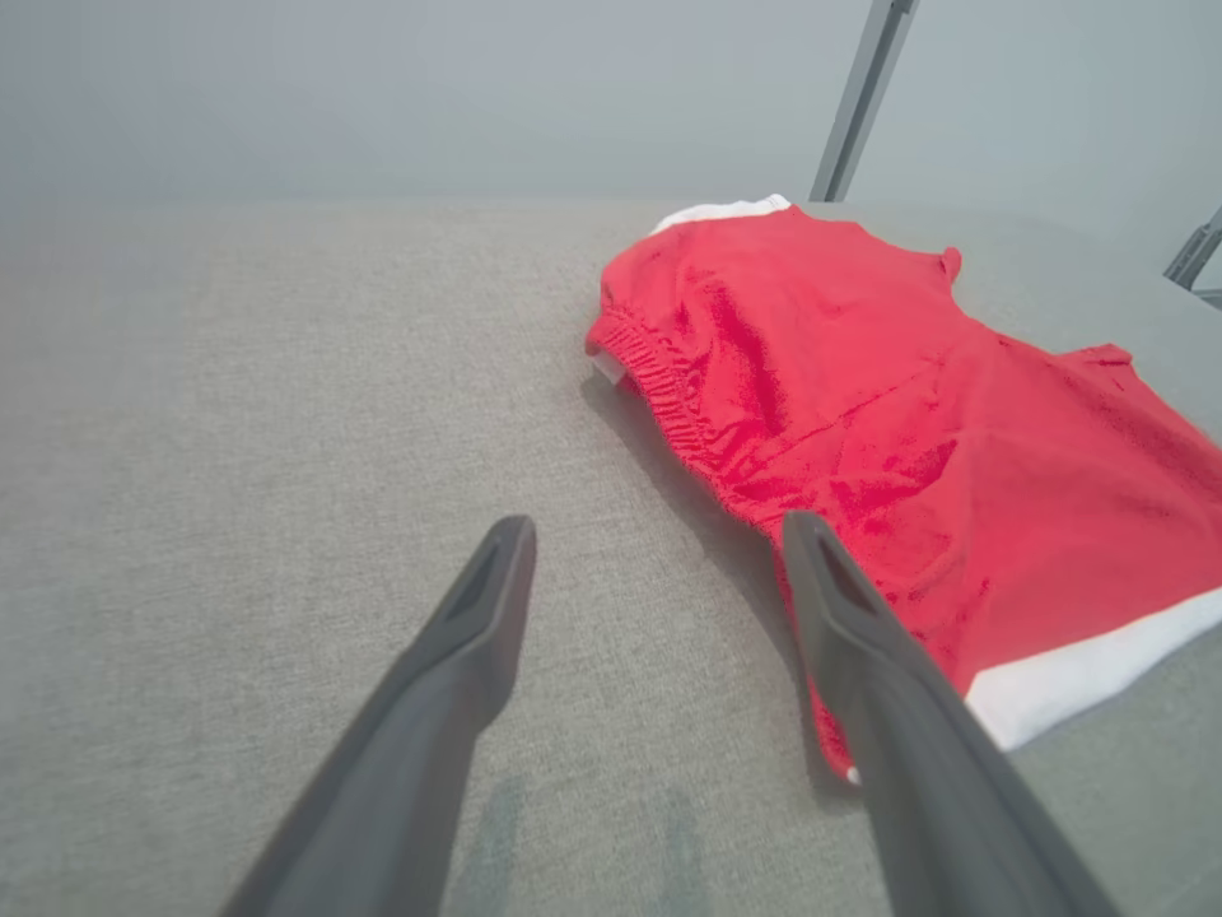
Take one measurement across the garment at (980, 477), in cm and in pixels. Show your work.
Actual span ≈ 30.8 cm
Edge pixels: (671, 218), (1180, 645)
Span in the image = √((1180 − 671)² + (645 − 218)²) = 664 px
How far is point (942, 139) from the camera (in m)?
0.861
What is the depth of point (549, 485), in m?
0.226
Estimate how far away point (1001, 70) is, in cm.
81.3
